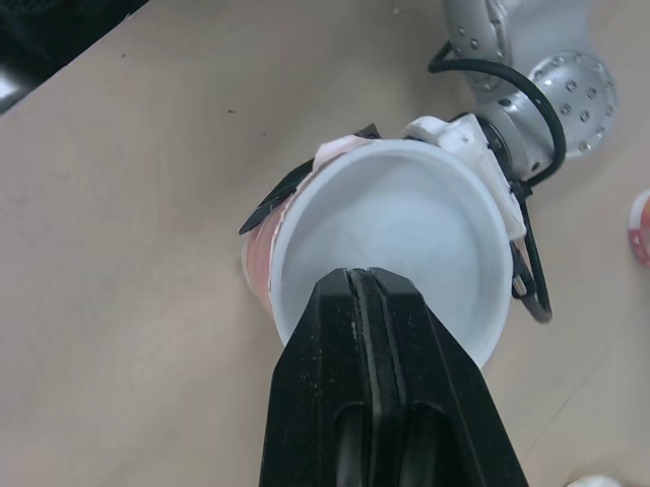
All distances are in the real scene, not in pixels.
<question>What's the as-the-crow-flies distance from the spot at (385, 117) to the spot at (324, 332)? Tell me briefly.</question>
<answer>Estimated: 202 millimeters.</answer>
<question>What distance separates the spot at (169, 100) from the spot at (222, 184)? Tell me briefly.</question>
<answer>Estimated: 51 millimeters.</answer>
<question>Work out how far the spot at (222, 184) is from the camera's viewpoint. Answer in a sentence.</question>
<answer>It's roughly 218 millimeters from the lens.</answer>
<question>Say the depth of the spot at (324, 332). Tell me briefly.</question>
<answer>Around 66 millimeters.</answer>
